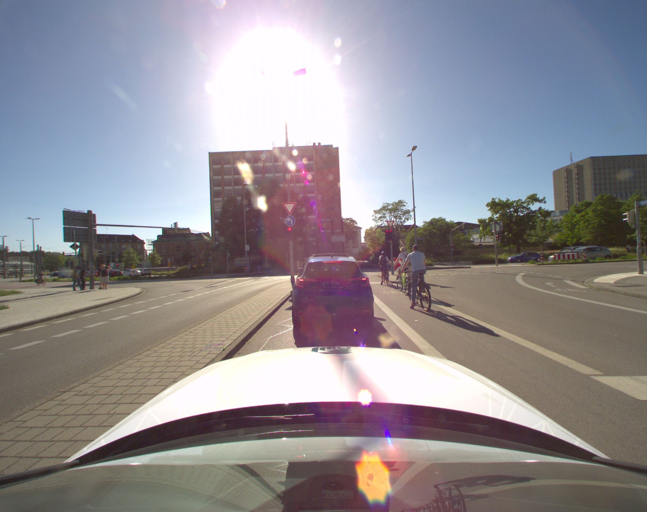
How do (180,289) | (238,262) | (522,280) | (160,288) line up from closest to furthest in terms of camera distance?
(522,280) < (180,289) < (160,288) < (238,262)

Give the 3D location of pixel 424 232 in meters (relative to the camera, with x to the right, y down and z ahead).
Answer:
(17.12, -3.85, 42.72)

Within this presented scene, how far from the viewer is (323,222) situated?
79821 mm

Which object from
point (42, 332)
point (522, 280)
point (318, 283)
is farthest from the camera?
point (522, 280)

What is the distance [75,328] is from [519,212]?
200 feet

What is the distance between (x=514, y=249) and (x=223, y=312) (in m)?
67.2

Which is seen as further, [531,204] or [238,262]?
[238,262]

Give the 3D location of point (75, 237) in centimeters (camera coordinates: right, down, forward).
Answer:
(-1948, -126, 1866)

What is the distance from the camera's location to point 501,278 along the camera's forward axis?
13354mm

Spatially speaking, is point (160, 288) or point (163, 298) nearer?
point (163, 298)

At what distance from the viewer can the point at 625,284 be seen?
941 centimetres

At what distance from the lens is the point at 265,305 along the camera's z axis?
23.8 feet

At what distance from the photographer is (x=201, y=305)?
8391 millimetres

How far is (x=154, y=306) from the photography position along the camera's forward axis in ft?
28.7

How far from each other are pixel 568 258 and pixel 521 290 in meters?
20.8

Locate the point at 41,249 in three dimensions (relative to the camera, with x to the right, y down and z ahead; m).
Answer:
(-63.69, -1.20, 53.77)

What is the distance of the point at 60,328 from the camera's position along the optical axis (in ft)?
20.8

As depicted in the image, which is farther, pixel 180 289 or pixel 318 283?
pixel 180 289

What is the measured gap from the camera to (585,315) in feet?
19.0

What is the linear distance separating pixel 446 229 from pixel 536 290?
34332 millimetres

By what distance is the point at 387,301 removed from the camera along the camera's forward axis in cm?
806

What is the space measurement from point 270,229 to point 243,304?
150 ft

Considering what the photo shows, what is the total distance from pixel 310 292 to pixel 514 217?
169 feet
